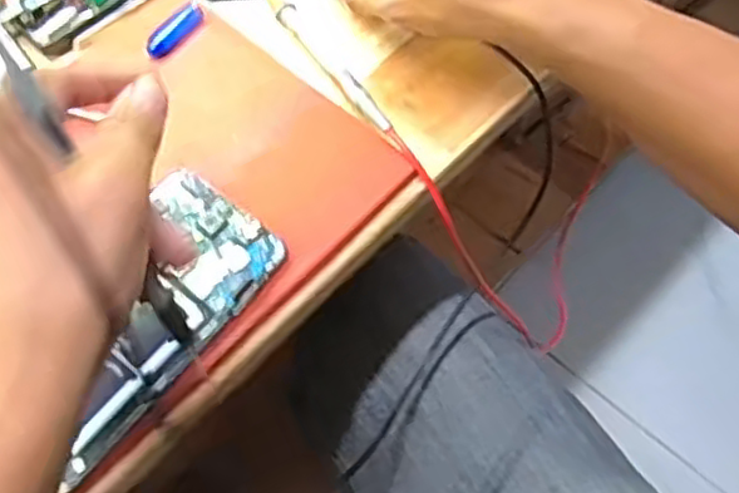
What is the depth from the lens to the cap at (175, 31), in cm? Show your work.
Edges: (147, 54), (203, 9)
True span across the view ≈ 4.1 cm
Span in pixels = sqrt((203 - 147)^2 + (54 - 9)^2) = 72 px
Focal length ≈ 820 px
Depth = focal length * true span / span in pixels = 820 * 4.1 / 72 = 46.7 cm
